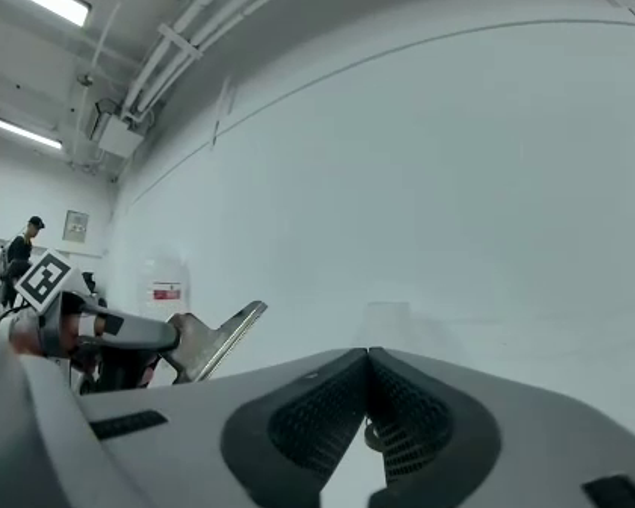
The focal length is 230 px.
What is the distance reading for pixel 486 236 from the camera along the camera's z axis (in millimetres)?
532

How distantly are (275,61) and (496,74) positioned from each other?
1498 millimetres

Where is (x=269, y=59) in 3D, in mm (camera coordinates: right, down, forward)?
(-441, -1456, 1435)

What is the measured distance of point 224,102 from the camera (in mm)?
1677

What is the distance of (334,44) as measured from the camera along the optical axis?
105.2 centimetres

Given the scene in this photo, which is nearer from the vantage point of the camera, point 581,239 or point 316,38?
point 581,239

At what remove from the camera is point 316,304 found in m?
0.859

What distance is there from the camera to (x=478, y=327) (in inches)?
20.41

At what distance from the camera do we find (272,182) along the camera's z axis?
111.5 cm

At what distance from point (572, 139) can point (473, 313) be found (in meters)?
0.638

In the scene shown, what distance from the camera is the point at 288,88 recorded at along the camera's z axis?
119.8 centimetres

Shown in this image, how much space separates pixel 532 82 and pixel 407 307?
90.1 centimetres

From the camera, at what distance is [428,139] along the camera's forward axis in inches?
26.30

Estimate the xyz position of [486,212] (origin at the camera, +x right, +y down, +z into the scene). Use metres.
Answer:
(0.483, -0.117, 0.537)

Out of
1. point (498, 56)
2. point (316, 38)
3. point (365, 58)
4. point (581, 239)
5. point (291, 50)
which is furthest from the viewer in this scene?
point (291, 50)

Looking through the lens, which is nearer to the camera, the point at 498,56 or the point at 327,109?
the point at 498,56

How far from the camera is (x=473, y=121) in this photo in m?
0.574

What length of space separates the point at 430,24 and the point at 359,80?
1.567 ft

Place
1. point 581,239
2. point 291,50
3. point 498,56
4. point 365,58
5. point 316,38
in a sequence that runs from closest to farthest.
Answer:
point 581,239
point 498,56
point 365,58
point 316,38
point 291,50

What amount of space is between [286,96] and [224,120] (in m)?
0.673

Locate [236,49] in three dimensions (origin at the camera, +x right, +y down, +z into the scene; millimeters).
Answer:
(-955, -2051, 1859)

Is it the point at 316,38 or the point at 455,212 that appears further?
the point at 316,38

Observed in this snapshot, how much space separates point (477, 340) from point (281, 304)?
0.734m
